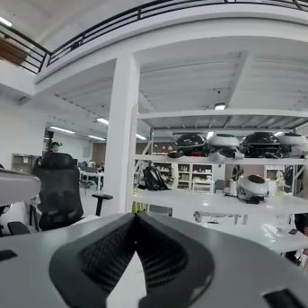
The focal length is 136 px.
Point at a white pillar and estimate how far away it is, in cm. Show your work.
Position in the image: (121, 139)
Edge pixels: (107, 133), (135, 135)
Size in the image = sqrt((135 - 107)^2 + (135 - 133)^2) = 28 px
Real size ≈ 28.8 cm
Depth = focal length * real size / size in the image = 136 * 28.8 / 28 = 139.9 cm
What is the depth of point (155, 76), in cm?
219.5
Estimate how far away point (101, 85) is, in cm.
257.1
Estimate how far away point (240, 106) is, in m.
2.70
